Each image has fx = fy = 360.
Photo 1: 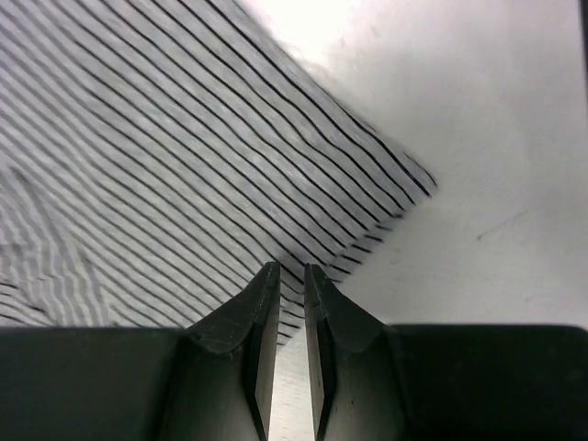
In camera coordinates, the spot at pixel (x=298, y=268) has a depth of 0.164m.
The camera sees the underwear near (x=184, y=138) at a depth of 0.153m.
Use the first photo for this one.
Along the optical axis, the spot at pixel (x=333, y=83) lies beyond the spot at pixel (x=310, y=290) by 0.022m.
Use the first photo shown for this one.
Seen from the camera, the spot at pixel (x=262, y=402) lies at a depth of 0.097m.
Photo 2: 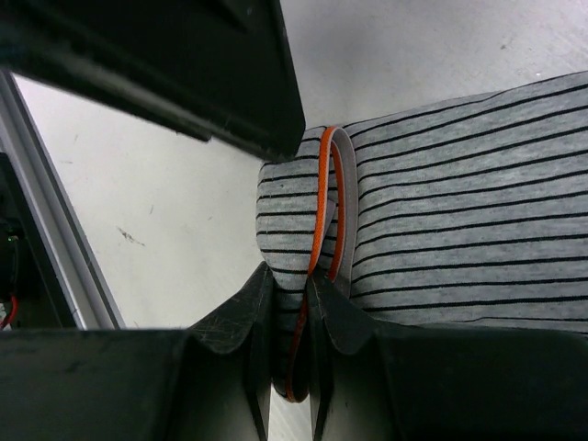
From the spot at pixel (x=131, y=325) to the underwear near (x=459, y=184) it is 0.205m.
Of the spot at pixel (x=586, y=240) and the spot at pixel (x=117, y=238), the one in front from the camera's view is the spot at pixel (x=586, y=240).
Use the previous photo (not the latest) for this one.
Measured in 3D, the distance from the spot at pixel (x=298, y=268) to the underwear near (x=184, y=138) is 0.075m.
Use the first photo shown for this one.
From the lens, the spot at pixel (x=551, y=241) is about 0.147m away.
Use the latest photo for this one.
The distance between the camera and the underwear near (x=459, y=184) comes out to 0.124m.
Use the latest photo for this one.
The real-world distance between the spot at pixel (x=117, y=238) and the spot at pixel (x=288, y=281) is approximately 0.160m.
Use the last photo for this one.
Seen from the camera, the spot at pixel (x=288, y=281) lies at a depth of 0.124m.
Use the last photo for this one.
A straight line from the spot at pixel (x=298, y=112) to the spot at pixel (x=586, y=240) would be 0.093m long.
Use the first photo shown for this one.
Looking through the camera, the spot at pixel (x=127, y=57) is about 0.145m away.
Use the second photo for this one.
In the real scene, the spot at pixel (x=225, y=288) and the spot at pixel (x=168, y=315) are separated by 0.048m, point to point.
